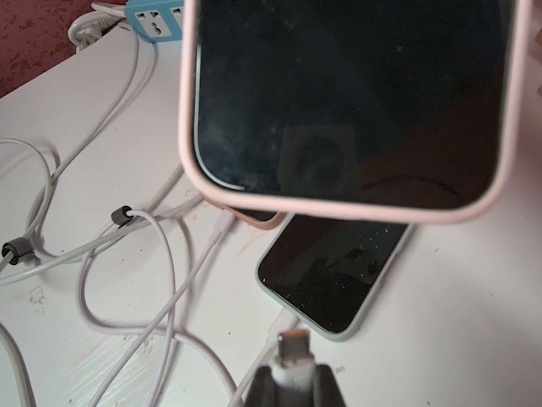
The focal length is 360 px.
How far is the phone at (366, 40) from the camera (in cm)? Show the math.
Physical size ≈ 7.3 cm
Edges: (184, 31), (526, 48)
Apparent size = √((526 - 184)² + (48 - 31)²) = 342 px
Distance from the camera = focal length × physical size / apparent size = 360 × 7.3 / 342 = 7.7 cm
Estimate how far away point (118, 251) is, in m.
0.284
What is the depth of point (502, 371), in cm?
18.1
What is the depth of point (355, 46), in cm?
7.8
